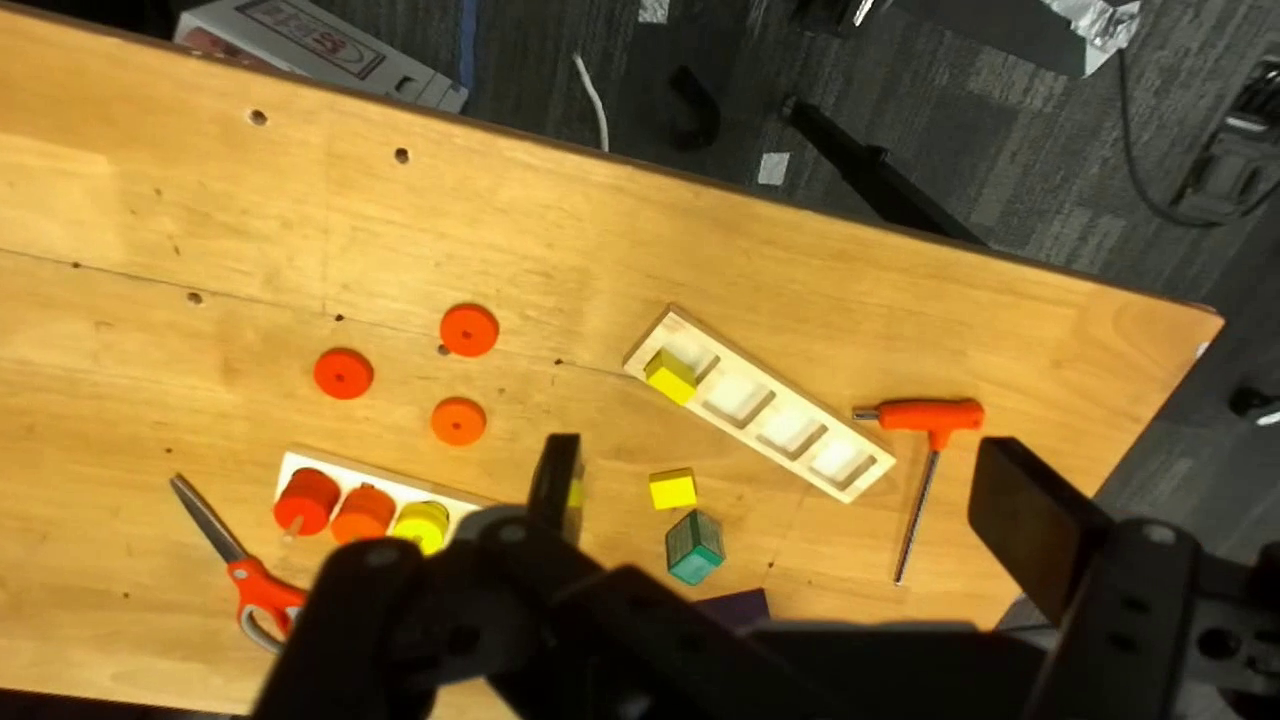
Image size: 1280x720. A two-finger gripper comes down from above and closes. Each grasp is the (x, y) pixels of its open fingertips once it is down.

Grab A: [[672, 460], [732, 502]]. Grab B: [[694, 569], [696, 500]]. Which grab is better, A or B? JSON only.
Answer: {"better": "B", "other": "misses"}

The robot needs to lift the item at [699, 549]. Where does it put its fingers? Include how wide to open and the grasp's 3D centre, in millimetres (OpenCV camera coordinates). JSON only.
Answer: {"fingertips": [[676, 506], [734, 544]], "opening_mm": 63, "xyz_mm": [50, 127, 576]}

